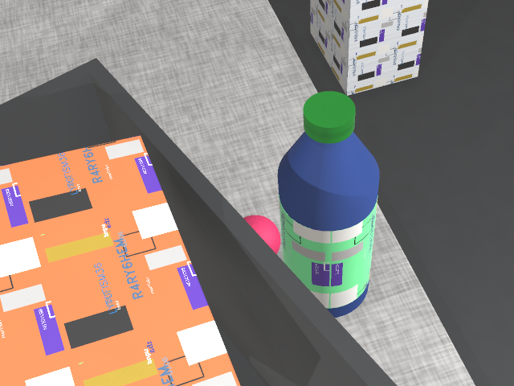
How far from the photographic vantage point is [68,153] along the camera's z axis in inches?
15.21

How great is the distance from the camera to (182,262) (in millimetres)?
361

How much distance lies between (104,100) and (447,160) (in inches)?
52.58

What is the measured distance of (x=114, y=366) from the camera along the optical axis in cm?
32.6

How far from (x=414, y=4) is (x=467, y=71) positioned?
0.959ft

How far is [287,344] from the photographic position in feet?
1.33

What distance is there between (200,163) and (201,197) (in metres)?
0.25

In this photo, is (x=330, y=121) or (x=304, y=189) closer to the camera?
(x=330, y=121)

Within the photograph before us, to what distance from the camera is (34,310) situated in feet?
1.10

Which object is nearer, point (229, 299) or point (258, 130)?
point (229, 299)

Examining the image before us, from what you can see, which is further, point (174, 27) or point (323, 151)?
point (174, 27)

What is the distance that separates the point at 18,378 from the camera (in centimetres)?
31.7

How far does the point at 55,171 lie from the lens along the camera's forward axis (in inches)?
14.91

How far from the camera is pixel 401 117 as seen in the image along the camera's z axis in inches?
70.66

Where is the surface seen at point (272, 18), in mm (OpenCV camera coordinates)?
(17, -186, 770)

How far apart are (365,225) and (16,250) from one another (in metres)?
0.22

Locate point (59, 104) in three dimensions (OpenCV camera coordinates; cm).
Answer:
(-13.0, -5.8, 47.8)
